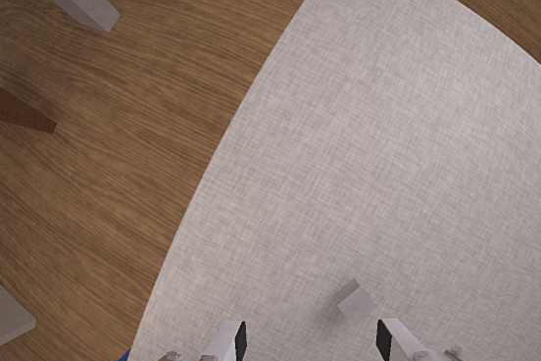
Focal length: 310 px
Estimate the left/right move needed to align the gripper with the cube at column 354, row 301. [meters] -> right: 0.064
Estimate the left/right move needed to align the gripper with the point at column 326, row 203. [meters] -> right: 0.031
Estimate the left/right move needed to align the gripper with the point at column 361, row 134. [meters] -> right: 0.079
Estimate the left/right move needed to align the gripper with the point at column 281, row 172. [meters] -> left: 0.028
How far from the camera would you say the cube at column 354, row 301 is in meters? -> 0.376
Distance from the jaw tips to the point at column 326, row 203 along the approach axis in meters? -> 0.263
